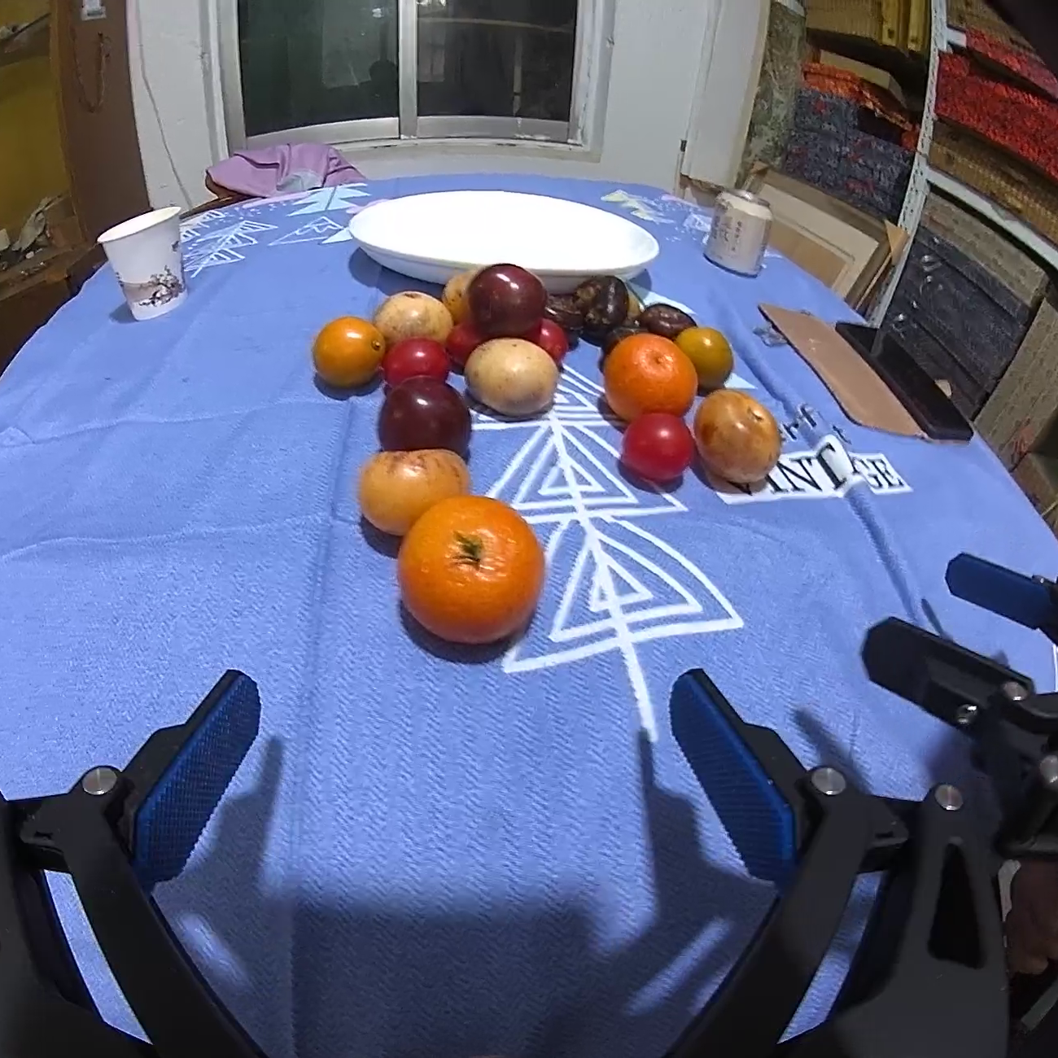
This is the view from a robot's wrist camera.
With equal real widths, which would appear wider in the image: the orange at x=469, y=560 or the paper cup?
[a] the paper cup
[b] the orange
b
Which side of centre would the paper cup appear on in a copy of this photo wrongly mirrored left-to-right once, left or right?
[a] right
[b] left
a
With equal real widths, which would appear wider in the image: the paper cup or the orange at x=469, y=560?
[a] the paper cup
[b] the orange
b
Which side of the orange at x=469, y=560, right or left from the camera's view, can a gripper come in from sideways with no risk of bumping the paper cup?
[a] left
[b] right
b
